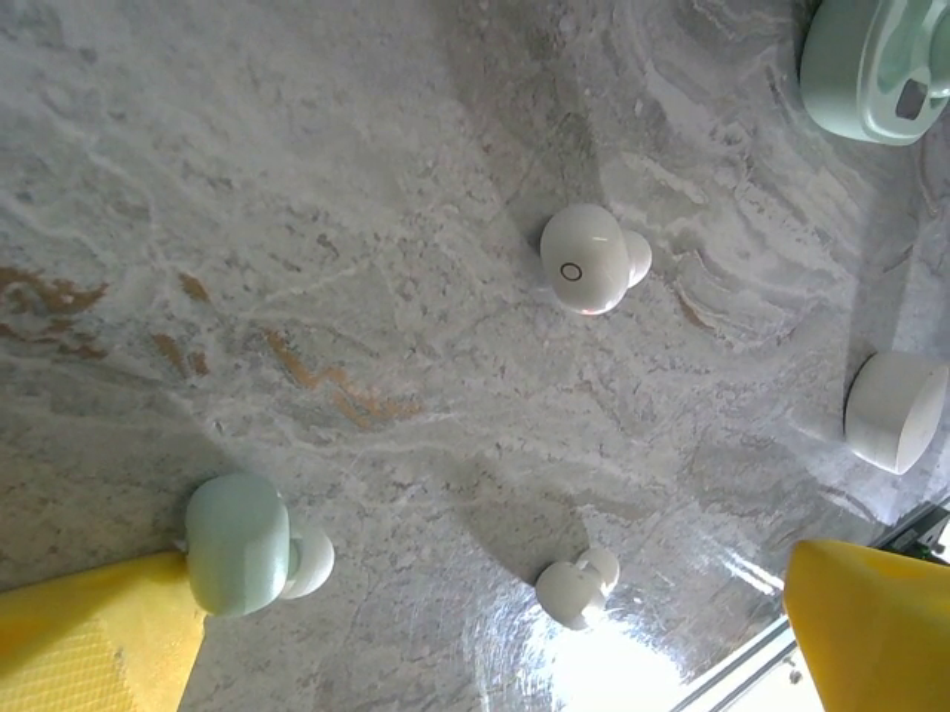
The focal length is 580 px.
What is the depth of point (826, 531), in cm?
30.7
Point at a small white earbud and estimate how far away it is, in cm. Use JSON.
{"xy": [578, 586], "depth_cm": 14.9}
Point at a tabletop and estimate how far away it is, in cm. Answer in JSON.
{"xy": [299, 223], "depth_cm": 8.3}
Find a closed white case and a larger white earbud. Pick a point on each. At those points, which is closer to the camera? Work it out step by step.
Closed white case: at (898, 414), depth: about 23.4 cm
Larger white earbud: at (593, 260), depth: about 10.3 cm
Comparison: 10.3 < 23.4
Answer: larger white earbud
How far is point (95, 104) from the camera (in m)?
0.065
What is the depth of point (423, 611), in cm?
13.1
